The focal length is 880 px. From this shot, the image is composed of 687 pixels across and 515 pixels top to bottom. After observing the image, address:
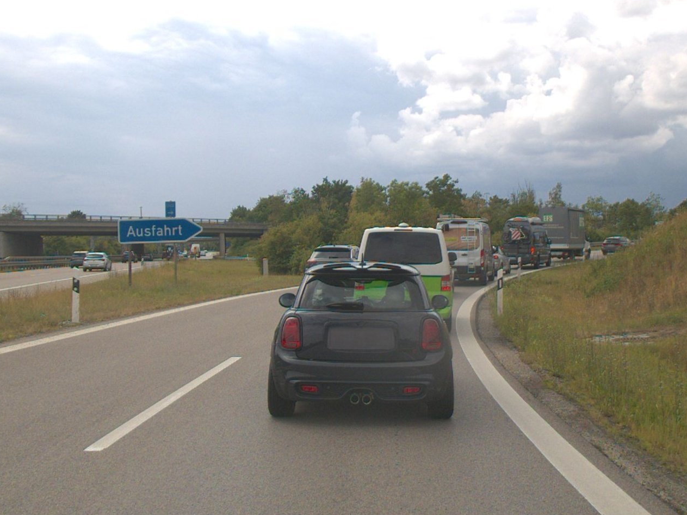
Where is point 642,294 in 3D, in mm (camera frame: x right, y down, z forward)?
(7392, 876, 21618)

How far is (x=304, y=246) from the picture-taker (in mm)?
71033

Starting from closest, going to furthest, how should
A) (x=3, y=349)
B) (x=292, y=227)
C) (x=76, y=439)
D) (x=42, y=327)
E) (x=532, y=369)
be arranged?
(x=76, y=439) < (x=532, y=369) < (x=3, y=349) < (x=42, y=327) < (x=292, y=227)

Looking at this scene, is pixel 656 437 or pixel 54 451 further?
pixel 656 437

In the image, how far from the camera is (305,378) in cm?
778

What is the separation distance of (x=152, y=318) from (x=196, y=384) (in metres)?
9.15

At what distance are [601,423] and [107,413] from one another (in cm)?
471

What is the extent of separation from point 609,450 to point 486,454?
48.6 inches

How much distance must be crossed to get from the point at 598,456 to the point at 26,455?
4.32 meters

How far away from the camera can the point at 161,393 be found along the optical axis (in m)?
9.59

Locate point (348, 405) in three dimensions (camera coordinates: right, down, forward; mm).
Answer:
(51, 1305, 8119)

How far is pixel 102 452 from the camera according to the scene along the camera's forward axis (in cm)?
678

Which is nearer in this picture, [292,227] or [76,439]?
[76,439]

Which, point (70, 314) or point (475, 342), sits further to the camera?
point (70, 314)

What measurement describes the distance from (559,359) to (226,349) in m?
5.09

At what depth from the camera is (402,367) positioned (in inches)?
305

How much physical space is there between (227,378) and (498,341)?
22.0 ft

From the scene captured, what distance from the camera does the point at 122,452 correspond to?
22.2 ft

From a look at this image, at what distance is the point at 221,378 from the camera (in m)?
10.7

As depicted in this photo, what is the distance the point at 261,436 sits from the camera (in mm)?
7578

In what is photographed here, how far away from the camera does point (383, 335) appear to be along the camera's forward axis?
785 centimetres

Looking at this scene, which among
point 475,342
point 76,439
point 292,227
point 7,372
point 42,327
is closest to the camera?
point 76,439

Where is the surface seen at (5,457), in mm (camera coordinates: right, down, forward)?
(-2534, 1426, 6623)
